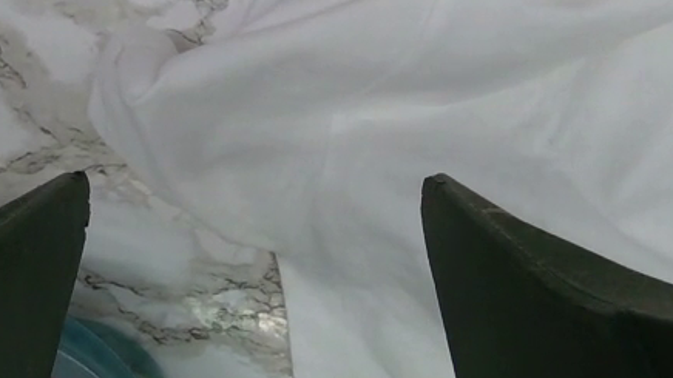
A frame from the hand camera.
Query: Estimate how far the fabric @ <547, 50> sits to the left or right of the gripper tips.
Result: 11.5 centimeters right.
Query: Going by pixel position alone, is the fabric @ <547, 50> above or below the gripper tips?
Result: Above.
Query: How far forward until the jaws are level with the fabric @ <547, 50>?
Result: 9.4 centimeters.
